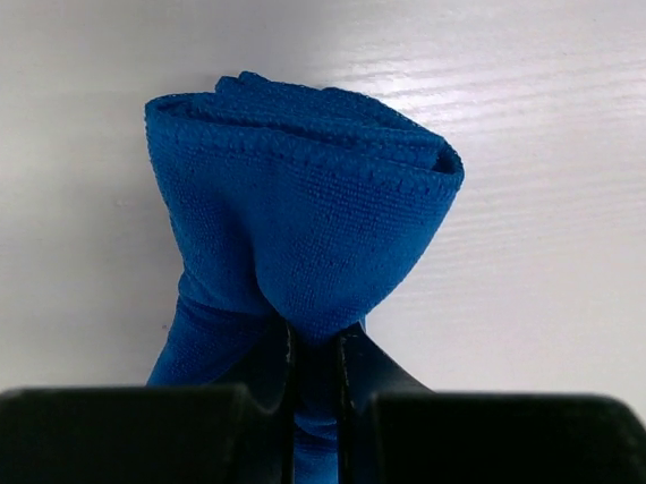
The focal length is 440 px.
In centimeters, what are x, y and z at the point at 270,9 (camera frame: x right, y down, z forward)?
(-1.7, -7.6, 14.7)

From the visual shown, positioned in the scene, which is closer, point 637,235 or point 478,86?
point 478,86

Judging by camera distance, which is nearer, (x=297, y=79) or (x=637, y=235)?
(x=297, y=79)

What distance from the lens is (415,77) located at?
0.16m

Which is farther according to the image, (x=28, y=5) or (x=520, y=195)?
(x=520, y=195)

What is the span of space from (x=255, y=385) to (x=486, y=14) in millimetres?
145

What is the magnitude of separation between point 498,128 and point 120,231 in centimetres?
14.7

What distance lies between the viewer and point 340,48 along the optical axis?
153 mm

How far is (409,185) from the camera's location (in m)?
0.10

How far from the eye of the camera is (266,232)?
0.352ft

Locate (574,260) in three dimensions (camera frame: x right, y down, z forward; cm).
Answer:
(10.8, 0.8, 18.9)

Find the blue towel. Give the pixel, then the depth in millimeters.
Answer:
(298,197), 99 millimeters

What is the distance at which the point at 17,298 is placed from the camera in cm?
17.2

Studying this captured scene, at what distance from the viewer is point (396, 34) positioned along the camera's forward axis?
15.3 centimetres

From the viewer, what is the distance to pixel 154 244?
17.0cm

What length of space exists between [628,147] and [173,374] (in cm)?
18.7

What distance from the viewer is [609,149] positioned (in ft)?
0.57

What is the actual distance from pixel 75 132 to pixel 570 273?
0.668 ft
